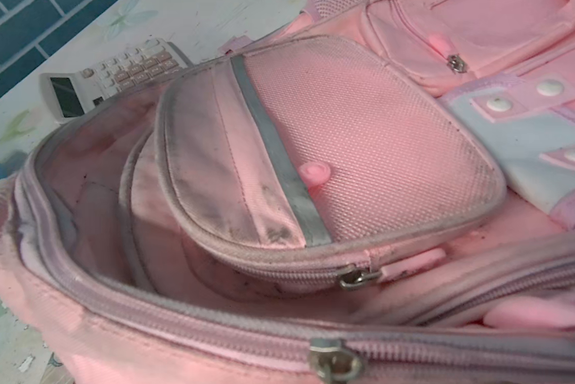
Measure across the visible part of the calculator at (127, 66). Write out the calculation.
Actual size ≈ 15.1 cm
Endpoints: (43, 101), (175, 48)
Size in the image = √((175 - 43)² + (101 - 48)²) = 142 px
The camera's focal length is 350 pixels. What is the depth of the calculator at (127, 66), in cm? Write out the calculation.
Distance from the camera = focal length × actual size / size in the image = 350 × 15.1 / 142 = 37.2 cm
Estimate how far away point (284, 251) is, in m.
0.137
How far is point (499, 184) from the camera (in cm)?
15.6
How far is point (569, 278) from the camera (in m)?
0.126
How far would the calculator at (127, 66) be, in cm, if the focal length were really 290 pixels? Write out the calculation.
Distance from the camera = focal length × actual size / size in the image = 290 × 15.1 / 142 = 30.8 cm
